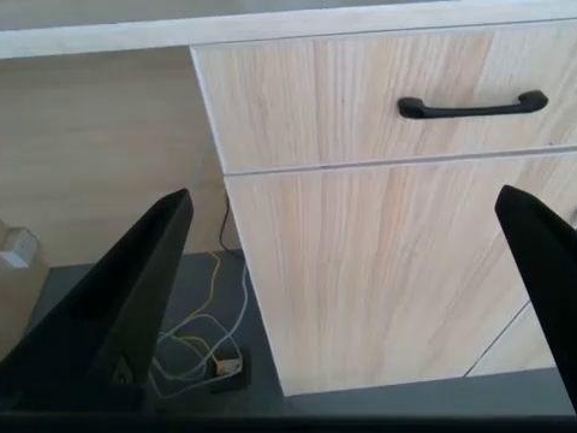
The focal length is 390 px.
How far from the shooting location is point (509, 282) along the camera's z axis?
0.64 metres

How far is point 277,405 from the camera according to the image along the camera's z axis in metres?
1.04

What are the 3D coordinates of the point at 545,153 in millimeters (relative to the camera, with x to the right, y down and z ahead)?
(286, -70, 421)

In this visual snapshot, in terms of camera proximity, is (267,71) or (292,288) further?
(292,288)

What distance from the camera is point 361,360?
854mm

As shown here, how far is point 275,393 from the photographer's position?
105.6cm

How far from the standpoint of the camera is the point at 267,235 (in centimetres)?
50.0

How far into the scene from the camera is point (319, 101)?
1.108 feet

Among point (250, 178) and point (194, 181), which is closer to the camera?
point (250, 178)

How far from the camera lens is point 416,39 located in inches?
11.65

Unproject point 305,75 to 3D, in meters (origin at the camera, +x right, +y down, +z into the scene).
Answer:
(0.014, -0.112, 0.315)

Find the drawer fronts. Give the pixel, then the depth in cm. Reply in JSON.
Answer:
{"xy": [417, 241], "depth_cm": 53.9}

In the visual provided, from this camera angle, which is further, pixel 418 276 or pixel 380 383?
pixel 380 383

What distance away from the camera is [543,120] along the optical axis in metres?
0.38

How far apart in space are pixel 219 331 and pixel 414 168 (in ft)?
2.92

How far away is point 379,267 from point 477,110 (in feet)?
0.97

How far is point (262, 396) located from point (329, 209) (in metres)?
0.77

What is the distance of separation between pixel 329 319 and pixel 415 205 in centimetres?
30.0
